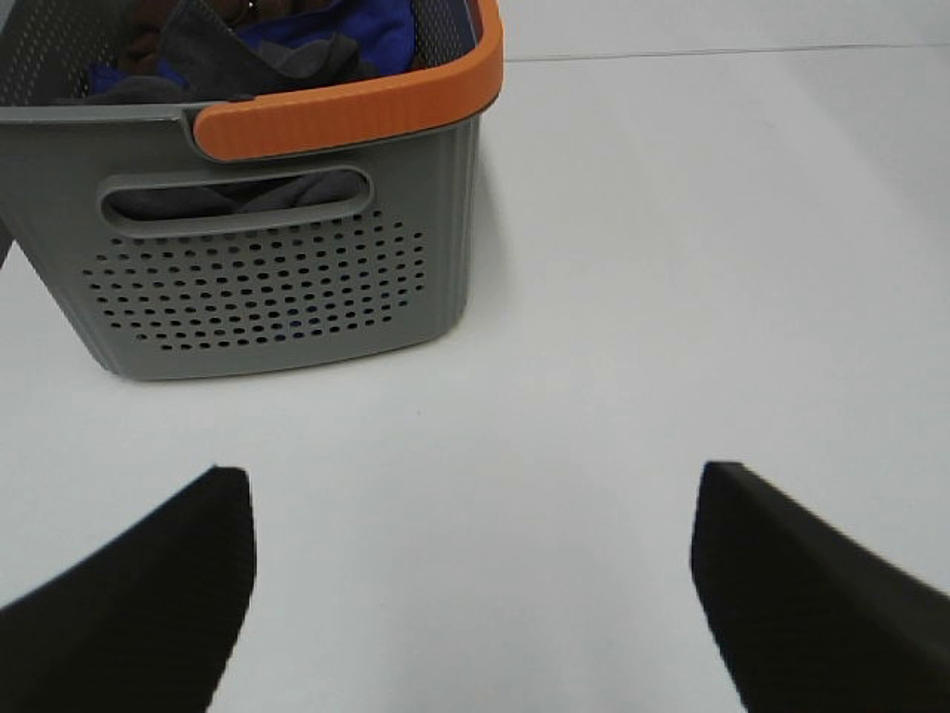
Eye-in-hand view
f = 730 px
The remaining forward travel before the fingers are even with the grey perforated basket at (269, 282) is 26.5 cm.
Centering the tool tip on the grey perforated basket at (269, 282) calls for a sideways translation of 10.2 cm left.
